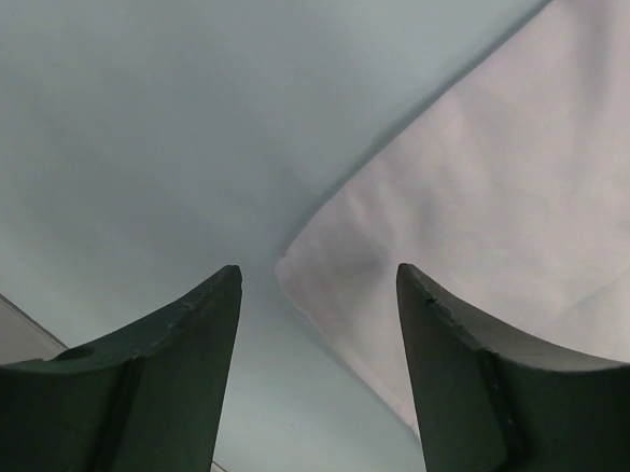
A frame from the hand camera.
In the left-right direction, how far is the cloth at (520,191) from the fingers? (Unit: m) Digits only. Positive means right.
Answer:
0.071
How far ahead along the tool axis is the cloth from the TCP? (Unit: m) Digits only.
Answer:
0.021
